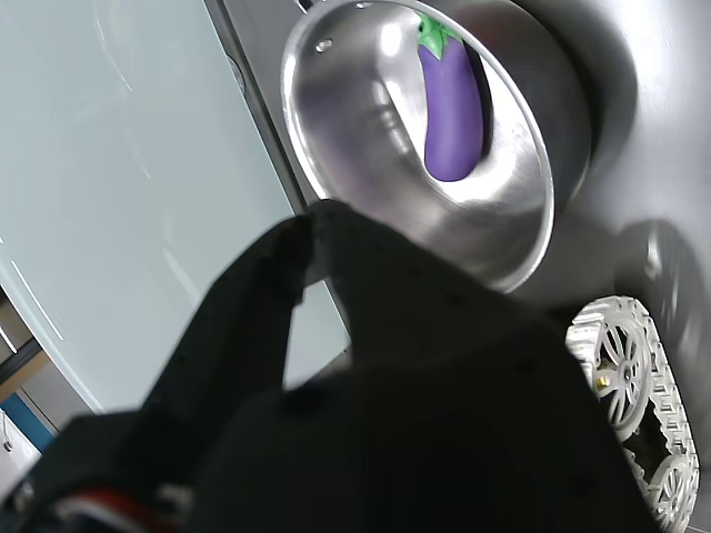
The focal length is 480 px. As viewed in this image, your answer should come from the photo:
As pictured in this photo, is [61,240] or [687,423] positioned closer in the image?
[687,423]

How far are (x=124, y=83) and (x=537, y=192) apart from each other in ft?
1.406

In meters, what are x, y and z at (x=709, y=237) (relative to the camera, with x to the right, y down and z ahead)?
(0.246, -0.022, 0.239)

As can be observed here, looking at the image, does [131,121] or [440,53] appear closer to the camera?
[440,53]

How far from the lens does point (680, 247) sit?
0.866ft

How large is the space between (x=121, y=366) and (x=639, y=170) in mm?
566

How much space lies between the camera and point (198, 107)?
0.512 meters

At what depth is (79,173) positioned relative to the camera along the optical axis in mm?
445

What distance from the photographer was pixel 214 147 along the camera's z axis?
539 mm

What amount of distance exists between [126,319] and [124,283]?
4.4 cm

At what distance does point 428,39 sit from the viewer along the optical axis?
299mm

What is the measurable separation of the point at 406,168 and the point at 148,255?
0.312 meters

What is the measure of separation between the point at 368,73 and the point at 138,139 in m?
0.276

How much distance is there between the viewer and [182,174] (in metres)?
0.523

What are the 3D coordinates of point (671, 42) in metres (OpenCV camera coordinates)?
(0.190, -0.132, 0.191)

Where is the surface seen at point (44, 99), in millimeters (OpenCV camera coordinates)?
(-313, -179, 390)

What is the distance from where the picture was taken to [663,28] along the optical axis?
18.9 cm

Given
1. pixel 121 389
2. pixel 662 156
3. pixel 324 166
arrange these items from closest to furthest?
pixel 662 156 → pixel 324 166 → pixel 121 389

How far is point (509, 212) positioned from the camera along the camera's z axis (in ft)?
1.164

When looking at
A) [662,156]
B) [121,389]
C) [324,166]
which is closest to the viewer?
[662,156]

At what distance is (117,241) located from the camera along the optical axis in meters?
0.491

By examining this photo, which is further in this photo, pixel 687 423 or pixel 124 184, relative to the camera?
pixel 124 184

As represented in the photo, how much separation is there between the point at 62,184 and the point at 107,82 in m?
0.121
